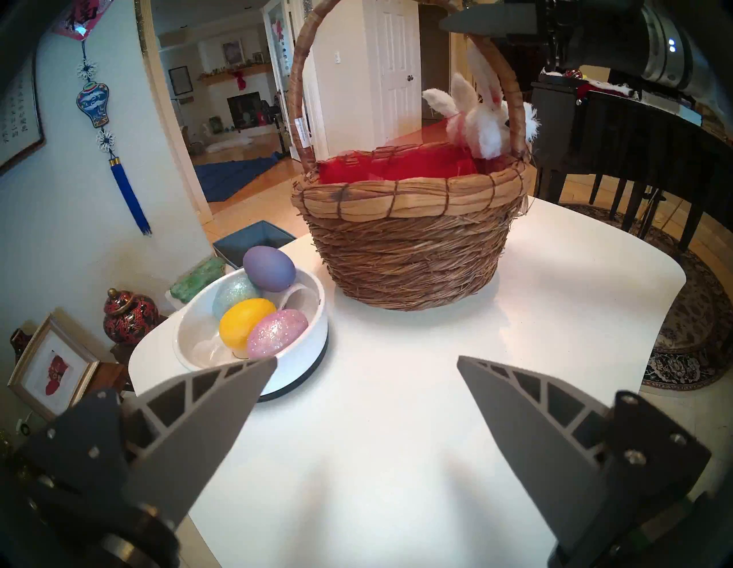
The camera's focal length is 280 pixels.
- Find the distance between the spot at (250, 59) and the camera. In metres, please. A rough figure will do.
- The depth is 4.21 metres.
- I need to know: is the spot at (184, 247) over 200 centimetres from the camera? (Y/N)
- N.
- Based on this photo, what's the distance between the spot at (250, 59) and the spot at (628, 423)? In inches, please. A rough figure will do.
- The distance is about 240 inches.
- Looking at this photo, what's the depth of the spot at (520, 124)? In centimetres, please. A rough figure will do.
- It's about 21 centimetres away.
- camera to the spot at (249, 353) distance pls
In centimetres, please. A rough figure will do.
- Approximately 21 centimetres.
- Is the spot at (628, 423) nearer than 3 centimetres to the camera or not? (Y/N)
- N.
